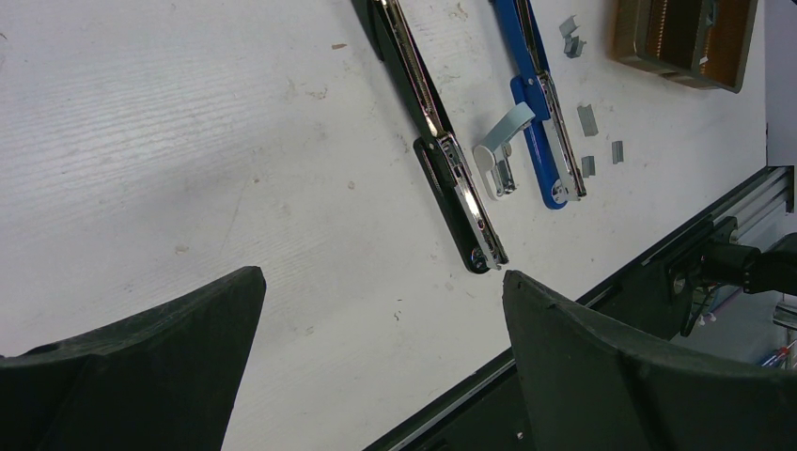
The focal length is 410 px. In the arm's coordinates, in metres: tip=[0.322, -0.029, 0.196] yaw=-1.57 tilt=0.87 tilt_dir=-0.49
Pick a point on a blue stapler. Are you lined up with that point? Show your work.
Blue stapler: at (560, 180)
Going straight down, the gripper lands at: (271, 220)
Gap right in the image ≈ 0.302 m
Gap up in the image ≈ 0.030 m
Image right, in the arm's axes = (cos(yaw), sin(yaw)) = (cos(-1.57), sin(-1.57)) = (0.001, -1.000)
Image up, in the arm's axes = (-sin(yaw), cos(yaw)) = (1.000, 0.001)
Move = gap right * image right + gap up * image up = 0.302 * (0.001, -1.000) + 0.030 * (1.000, 0.001) = (0.030, -0.302) m
Goal = tip + move = (0.322, -0.029) + (0.030, -0.302) = (0.352, -0.331) m
Length of the move = sqrt(0.030^2 + (-0.302)^2) = 0.303 m
Lined up (within 0.02 m)? 0.303 >= 0.02, so no
